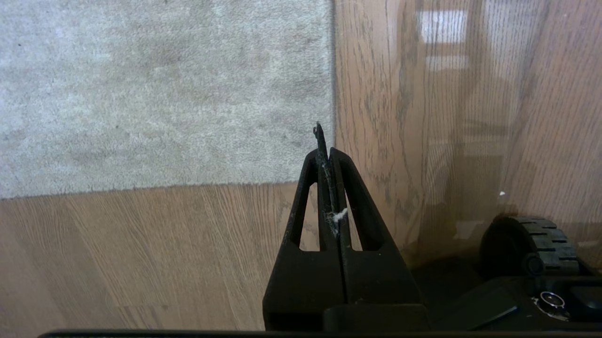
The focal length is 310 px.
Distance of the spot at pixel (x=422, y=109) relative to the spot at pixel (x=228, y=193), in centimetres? Approximately 33.8 centimetres.
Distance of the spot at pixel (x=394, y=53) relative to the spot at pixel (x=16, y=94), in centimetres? Approximately 56.5 centimetres.
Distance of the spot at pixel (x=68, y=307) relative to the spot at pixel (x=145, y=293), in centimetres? Approximately 19.3 centimetres.
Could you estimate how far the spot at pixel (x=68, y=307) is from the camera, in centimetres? Approximately 66.0 centimetres.
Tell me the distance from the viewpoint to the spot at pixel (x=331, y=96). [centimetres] Approximately 43.5 centimetres.
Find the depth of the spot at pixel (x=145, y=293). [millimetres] Approximately 629 millimetres.
